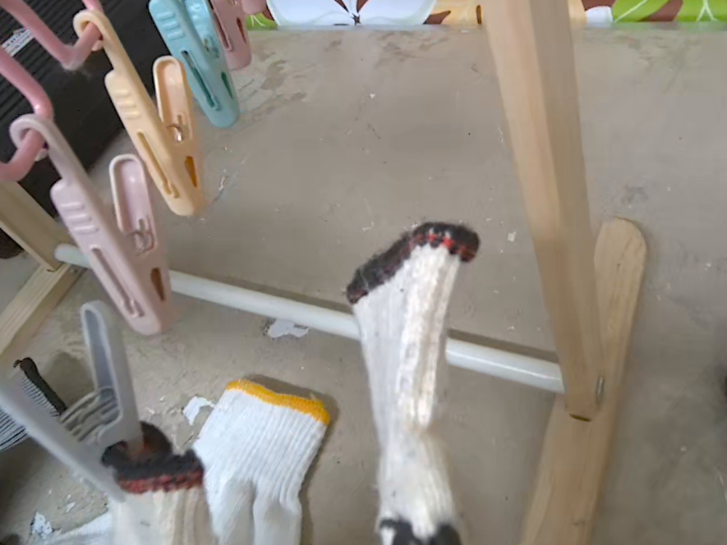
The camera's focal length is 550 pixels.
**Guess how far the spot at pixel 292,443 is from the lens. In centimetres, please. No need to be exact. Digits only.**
32

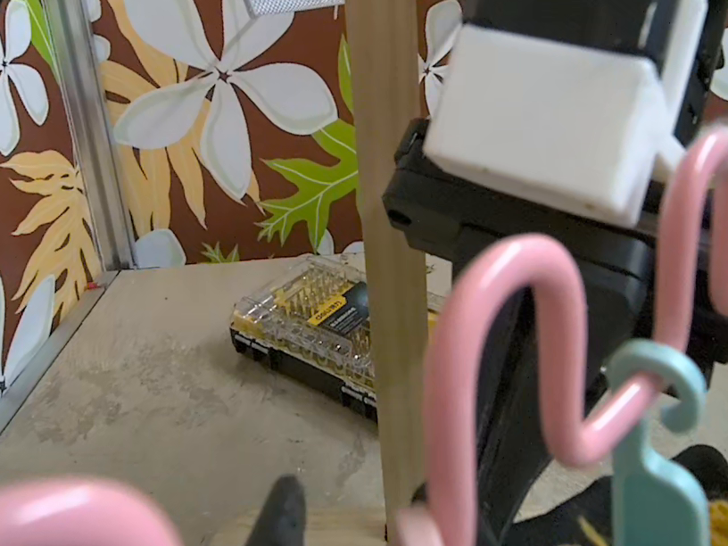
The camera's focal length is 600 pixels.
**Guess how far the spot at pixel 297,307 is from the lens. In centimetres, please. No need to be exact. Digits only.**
51

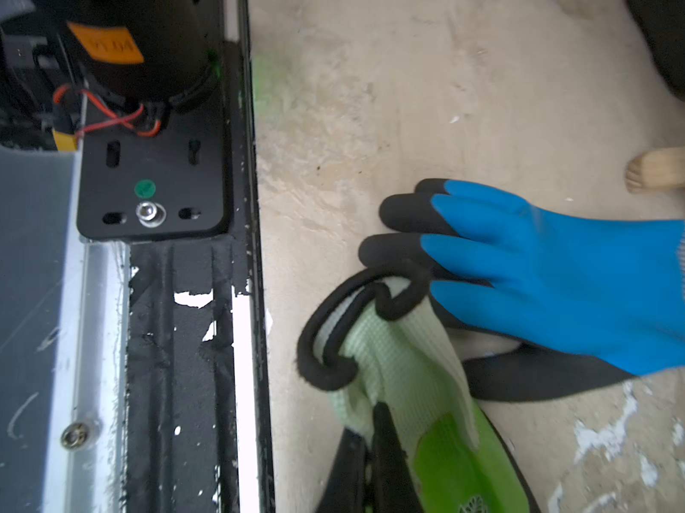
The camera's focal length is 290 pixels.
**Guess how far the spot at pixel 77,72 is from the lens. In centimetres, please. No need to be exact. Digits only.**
16

